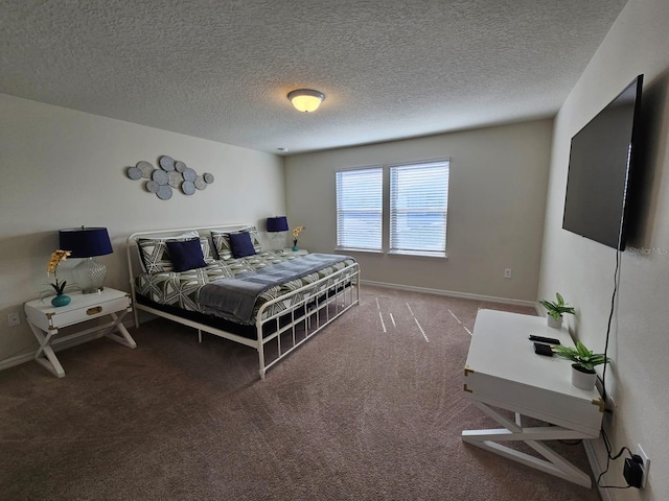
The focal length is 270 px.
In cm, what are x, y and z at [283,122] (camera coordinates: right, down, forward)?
(-62, -156, 332)

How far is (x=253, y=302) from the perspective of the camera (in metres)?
2.21

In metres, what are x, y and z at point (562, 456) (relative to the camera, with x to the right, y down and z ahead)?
(1.31, 1.18, 1.57)

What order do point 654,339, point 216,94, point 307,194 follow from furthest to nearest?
point 307,194 > point 216,94 > point 654,339

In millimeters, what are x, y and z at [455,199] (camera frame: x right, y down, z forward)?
(1768, -743, 4000)

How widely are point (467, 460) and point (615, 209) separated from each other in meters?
1.51

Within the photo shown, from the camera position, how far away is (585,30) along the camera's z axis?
5.50 ft

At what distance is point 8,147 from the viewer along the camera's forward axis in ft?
7.99

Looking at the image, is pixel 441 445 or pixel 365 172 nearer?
pixel 441 445

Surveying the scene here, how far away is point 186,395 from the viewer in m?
2.09

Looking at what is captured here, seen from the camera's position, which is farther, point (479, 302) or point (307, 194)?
point (307, 194)

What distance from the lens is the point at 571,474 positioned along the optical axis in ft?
4.62

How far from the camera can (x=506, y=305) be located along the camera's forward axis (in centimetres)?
379

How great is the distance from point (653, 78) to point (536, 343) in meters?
1.47

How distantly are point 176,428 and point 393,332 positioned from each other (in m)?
2.13

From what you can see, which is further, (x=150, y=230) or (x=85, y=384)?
(x=150, y=230)

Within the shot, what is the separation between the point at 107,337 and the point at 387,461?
323 centimetres

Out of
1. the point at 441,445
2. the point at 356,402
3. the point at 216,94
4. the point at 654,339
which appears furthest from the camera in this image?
the point at 216,94

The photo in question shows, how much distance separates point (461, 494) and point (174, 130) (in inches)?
177

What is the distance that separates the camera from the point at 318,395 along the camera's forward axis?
207 centimetres

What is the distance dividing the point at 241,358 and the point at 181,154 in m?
2.89

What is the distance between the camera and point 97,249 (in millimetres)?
2574

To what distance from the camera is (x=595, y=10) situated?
1.50 m
